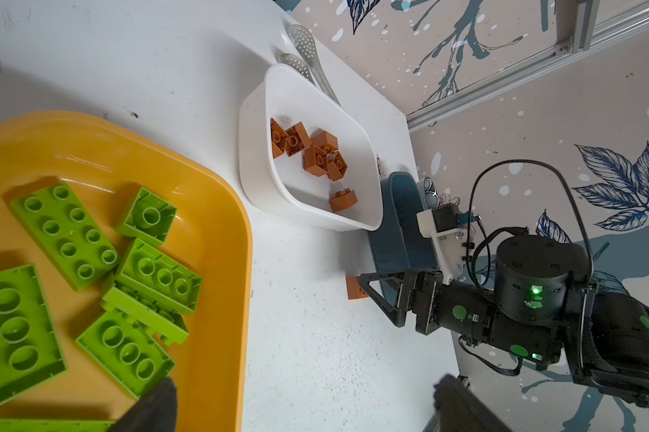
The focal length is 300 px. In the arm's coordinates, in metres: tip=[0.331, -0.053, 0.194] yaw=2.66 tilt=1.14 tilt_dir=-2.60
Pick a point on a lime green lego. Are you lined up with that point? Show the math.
Lime green lego: at (4, 304)
Spot straight below the gripper: (108, 377)
Gap right in the image ≈ -0.061 m
Gap up in the image ≈ 0.036 m
Image right, in the arm's axes = (cos(yaw), sin(yaw)) = (cos(2.66), sin(2.66)) = (-0.886, 0.463)
Image up, in the arm's axes = (-sin(yaw), cos(yaw)) = (-0.463, -0.886)
Move = gap right * image right + gap up * image up = -0.061 * (-0.886, 0.463) + 0.036 * (-0.463, -0.886) = (0.037, -0.060) m
Target = tip + move = (0.331, -0.053) + (0.037, -0.060) = (0.368, -0.113) m
Distance to move = sqrt(0.037^2 + (-0.060)^2) = 0.070 m
Lined up (within 0.02 m)? 0.070 >= 0.02, so no
